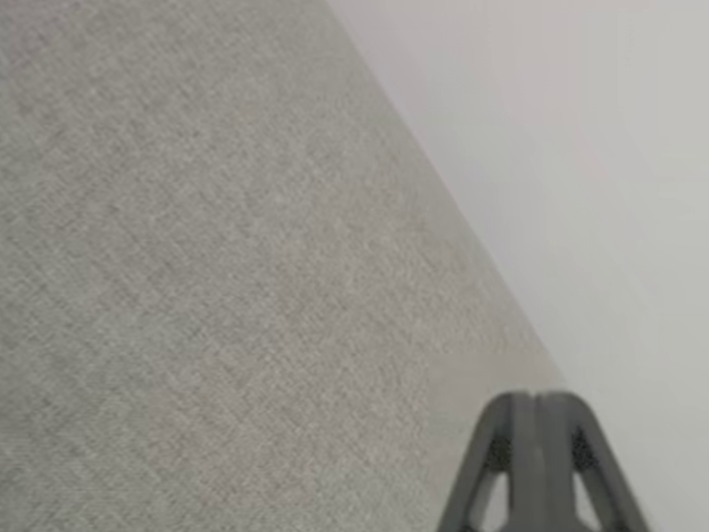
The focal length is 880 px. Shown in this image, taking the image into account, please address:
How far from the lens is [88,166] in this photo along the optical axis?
246 mm

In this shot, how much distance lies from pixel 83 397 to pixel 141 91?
10.3 cm

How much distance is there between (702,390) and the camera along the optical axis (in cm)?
67.3

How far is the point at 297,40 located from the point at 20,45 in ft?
0.490

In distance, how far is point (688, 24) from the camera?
53.3 cm

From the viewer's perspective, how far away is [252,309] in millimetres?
269

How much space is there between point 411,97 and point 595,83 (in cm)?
12.8

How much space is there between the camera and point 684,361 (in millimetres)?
666

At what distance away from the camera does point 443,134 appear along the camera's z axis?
0.629m

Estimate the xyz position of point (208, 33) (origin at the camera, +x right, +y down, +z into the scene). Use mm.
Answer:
(-49, -81, 321)

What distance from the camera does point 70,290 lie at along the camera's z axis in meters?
0.224

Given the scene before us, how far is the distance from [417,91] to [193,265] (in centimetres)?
39.1

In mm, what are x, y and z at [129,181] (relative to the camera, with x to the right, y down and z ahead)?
(-59, -23, 254)

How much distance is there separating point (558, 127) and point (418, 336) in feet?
1.022

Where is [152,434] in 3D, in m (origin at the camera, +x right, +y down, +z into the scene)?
(-0.047, 0.040, 0.223)

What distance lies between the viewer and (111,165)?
0.825 ft

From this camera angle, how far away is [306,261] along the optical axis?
0.987ft
